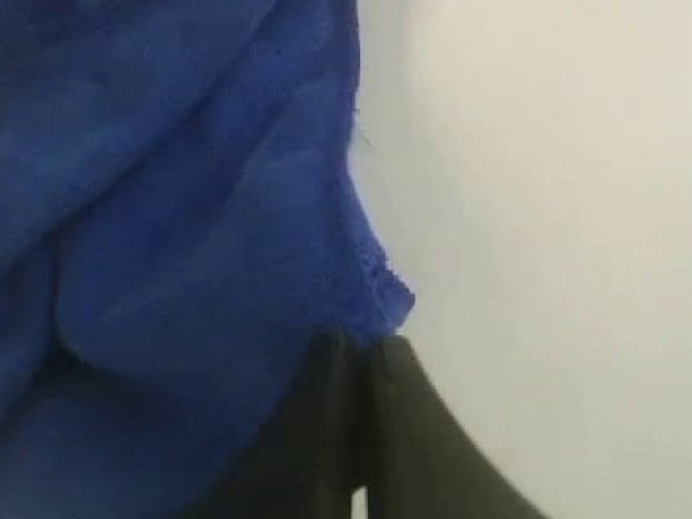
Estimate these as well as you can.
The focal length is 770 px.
### So is the surface at x=156, y=2 further from the camera than 9 cm, would you say?
Yes.

### The surface at x=656, y=485: how much farther than the surface at x=268, y=502 in cm?
12.8 cm.

### Give me the depth of the surface at x=661, y=364. Answer in cm.
20.7 cm.

### How far away does the surface at x=599, y=242 sit from the point where this was shot in cm?
21.3 cm.

